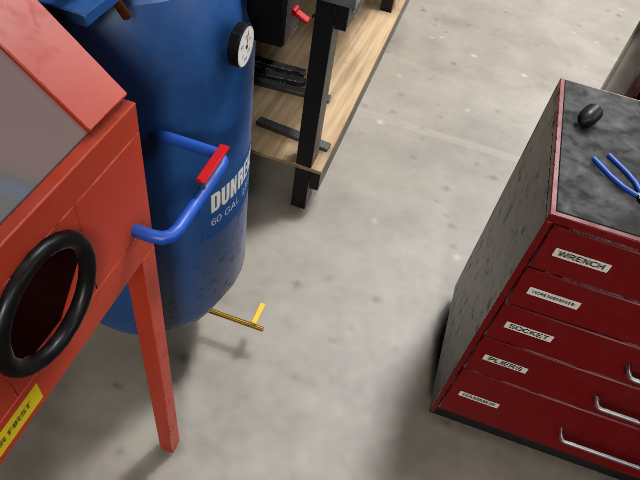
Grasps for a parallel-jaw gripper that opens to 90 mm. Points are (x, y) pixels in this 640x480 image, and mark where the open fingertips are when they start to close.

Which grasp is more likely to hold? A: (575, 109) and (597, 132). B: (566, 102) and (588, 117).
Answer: A

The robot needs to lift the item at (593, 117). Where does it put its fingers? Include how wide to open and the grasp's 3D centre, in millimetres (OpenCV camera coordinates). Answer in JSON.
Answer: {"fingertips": [[576, 113], [596, 129]], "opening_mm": 62, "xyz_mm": [588, -262, 1302]}

